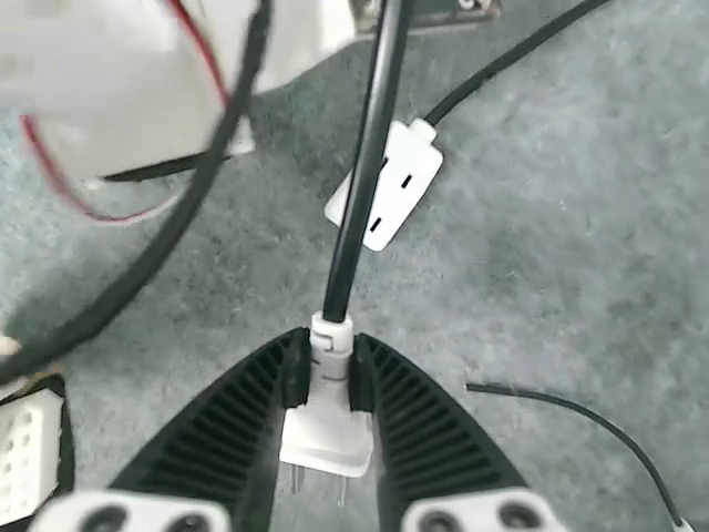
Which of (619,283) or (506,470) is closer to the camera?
(506,470)

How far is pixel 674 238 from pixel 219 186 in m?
0.20

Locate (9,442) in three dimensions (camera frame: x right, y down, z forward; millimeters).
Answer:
(-162, 80, 226)

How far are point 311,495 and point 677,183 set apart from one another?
0.22 meters

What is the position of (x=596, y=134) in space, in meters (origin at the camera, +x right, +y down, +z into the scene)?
(0.101, -0.058, 0.220)

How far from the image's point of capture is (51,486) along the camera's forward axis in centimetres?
23.5

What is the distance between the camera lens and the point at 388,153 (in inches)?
7.94

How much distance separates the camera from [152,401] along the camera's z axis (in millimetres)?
239

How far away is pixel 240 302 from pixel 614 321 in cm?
17.3

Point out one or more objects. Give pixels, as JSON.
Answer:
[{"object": "plug", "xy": [326, 438]}]

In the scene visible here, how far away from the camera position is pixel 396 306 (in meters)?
0.23

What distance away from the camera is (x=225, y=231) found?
0.23 meters

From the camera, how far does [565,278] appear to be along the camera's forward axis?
22.9 cm

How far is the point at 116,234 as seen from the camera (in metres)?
0.23

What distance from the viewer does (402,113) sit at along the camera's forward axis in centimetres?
21.8

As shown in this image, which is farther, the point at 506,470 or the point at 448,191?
the point at 448,191

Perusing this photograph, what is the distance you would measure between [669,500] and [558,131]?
0.19 m
